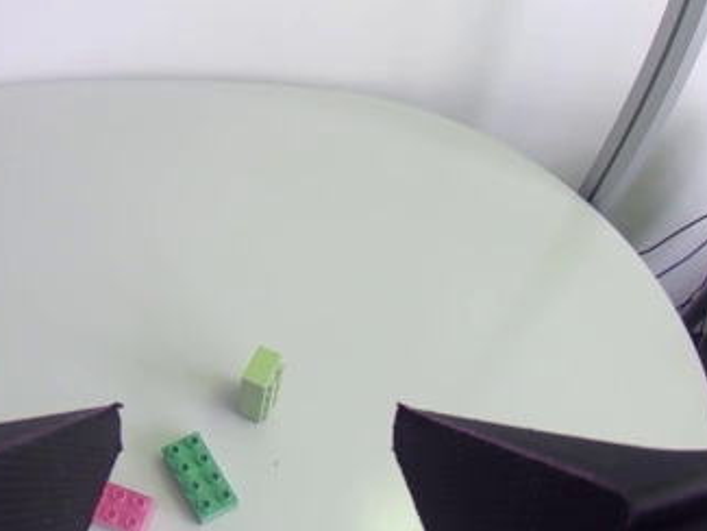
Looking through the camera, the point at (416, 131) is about 74.1 cm away.
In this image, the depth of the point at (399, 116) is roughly 76.5 cm.
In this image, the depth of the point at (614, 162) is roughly 67.8 cm.
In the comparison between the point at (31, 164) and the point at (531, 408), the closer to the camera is the point at (531, 408).
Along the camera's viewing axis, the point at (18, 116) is 59.8 cm out.
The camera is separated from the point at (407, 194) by 62.4 cm.
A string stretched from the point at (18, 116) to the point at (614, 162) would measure 90.6 cm.
